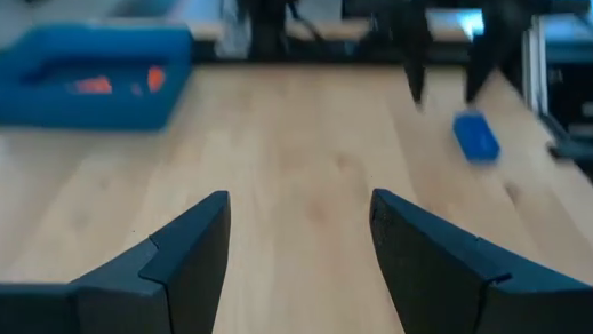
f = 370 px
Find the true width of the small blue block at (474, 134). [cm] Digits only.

3.7

